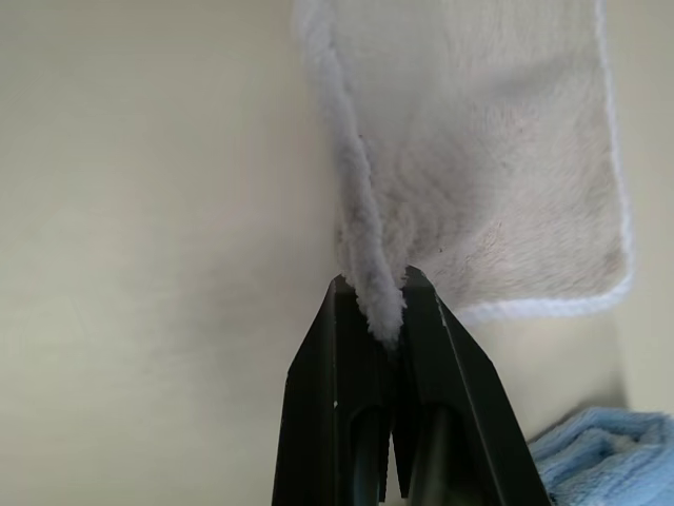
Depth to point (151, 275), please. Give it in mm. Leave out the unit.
120
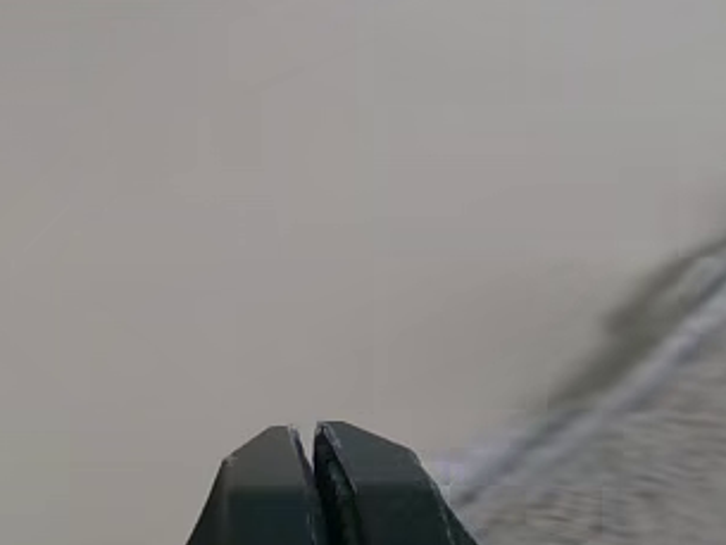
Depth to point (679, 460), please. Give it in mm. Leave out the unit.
148
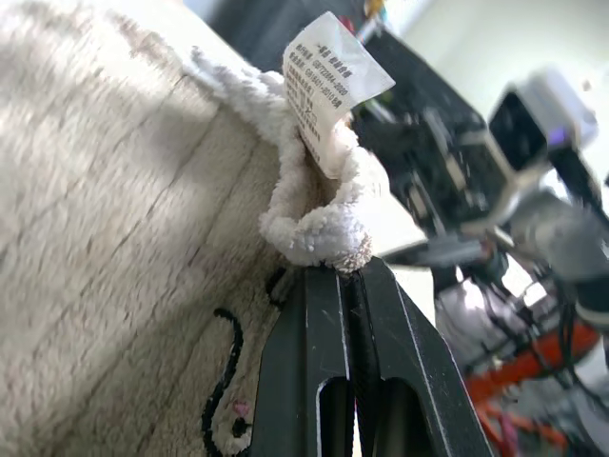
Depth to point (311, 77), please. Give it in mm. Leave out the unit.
98
